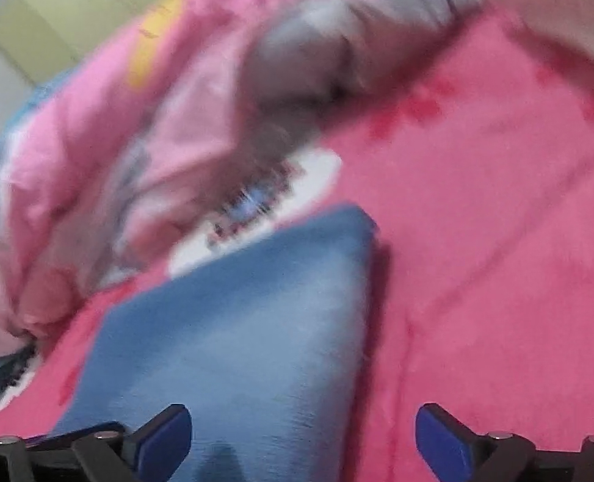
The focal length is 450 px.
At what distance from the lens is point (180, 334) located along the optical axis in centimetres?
27.4

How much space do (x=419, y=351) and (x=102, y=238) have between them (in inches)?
21.02

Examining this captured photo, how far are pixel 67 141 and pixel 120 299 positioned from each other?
9.04 inches

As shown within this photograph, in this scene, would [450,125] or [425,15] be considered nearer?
[450,125]

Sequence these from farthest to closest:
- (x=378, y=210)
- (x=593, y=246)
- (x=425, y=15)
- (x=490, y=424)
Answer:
(x=425, y=15) > (x=378, y=210) > (x=593, y=246) > (x=490, y=424)

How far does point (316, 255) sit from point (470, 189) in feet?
0.35

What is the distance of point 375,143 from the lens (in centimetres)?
41.6

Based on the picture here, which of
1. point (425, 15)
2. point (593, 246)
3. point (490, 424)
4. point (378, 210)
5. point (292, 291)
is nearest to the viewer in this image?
point (490, 424)

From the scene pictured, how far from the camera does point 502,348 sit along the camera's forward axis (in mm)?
167

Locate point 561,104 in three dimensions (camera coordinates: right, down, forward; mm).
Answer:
(185, -103, 275)

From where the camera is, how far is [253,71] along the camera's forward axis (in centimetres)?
46.7

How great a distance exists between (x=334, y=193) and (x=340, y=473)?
26.2 centimetres

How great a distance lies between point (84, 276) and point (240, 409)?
0.54 meters

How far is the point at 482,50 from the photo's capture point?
42.3cm

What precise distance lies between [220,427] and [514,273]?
15.0 cm

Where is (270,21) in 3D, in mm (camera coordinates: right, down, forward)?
(-28, -229, 434)

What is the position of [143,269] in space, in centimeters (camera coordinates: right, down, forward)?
(-21.0, 3.5, 59.9)

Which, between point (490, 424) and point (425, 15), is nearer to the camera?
point (490, 424)

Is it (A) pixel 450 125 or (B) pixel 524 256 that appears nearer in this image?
(B) pixel 524 256

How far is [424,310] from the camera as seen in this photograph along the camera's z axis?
21.2cm

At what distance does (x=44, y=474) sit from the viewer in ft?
0.22

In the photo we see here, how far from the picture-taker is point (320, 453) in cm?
15.8

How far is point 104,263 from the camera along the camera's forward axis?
0.63 meters
